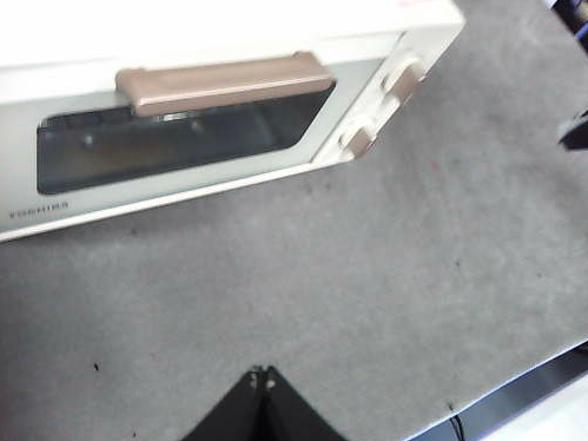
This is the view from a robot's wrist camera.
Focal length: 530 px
Checking alignment with the oven at column 18, row 46: does the arm go left or right?
Answer:
left
How far vertically does the oven at column 18, row 46 sit from the gripper's forward line, in the gripper's own frame (m)?
Answer:
up by 0.084 m
How far must the end effector move forward until its tips are level with the oven at column 18, row 46 (m)?
Answer:
~0.174 m
